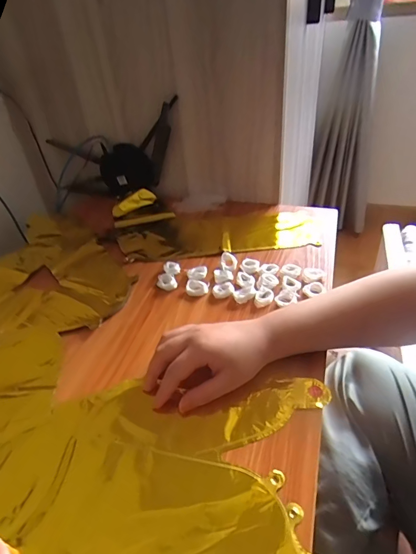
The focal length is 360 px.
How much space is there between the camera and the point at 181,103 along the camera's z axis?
65.9cm

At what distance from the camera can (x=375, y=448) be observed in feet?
1.639

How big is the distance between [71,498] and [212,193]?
58.3cm

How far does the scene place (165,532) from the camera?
299 mm

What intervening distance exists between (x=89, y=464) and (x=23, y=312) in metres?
0.263

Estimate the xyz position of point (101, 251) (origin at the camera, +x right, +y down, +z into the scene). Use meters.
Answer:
(-0.186, -0.045, 0.630)

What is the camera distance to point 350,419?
1.705ft

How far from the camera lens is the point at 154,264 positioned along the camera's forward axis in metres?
0.582

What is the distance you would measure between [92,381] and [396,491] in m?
0.423

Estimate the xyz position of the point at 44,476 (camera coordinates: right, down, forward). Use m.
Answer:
(-0.155, 0.189, 0.343)

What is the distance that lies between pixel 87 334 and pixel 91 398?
9.7 centimetres

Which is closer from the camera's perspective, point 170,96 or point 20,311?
point 20,311

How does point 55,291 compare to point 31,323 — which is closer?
point 31,323

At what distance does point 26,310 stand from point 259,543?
1.369 ft

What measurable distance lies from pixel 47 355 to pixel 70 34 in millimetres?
560

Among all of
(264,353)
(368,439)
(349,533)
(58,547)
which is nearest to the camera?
(58,547)

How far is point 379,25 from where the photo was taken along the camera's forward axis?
1.329 metres

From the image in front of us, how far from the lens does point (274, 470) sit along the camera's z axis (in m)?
0.329

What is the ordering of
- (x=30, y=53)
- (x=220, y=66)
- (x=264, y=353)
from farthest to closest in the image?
(x=30, y=53) → (x=220, y=66) → (x=264, y=353)

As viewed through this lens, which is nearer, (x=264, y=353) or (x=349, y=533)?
(x=264, y=353)

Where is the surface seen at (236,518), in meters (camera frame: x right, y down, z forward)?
(0.023, 0.201, 0.301)

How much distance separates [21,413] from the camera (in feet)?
1.291

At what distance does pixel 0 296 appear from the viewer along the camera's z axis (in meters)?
0.556
